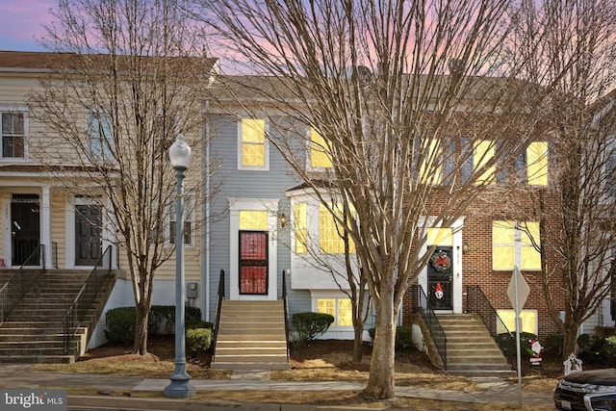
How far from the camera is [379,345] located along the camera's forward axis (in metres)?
12.8

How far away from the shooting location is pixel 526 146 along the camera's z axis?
13109 millimetres

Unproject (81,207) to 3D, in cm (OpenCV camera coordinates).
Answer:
(-733, 6, 2273)

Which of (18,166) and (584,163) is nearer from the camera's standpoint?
(584,163)

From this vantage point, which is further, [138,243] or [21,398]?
[138,243]

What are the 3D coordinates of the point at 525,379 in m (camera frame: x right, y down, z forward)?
(5.23, 4.20, 16.95)

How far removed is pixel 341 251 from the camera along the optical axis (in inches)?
840

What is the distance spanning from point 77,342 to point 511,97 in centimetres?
1179

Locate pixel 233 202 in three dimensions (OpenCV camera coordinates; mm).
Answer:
(-2286, -89, 21562)

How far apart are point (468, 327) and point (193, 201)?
9.17 metres

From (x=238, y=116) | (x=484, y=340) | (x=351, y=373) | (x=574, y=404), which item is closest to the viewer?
(x=574, y=404)

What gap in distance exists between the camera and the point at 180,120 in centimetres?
1869

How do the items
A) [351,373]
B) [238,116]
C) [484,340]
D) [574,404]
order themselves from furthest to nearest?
1. [484,340]
2. [351,373]
3. [238,116]
4. [574,404]

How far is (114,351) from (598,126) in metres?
13.6

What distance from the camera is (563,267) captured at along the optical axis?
1761 cm

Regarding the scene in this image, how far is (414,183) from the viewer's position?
13141 millimetres

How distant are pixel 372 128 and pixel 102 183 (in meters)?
7.77

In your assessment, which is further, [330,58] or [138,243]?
[138,243]

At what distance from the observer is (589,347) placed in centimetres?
2012

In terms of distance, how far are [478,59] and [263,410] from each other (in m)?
7.11

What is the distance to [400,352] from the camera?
19938 mm

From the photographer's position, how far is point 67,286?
2052 centimetres

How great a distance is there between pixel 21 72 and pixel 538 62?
15.4 m
